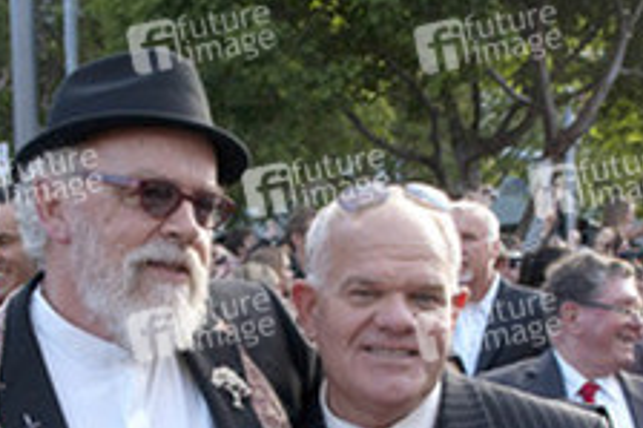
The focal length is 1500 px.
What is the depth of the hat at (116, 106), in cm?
168.0
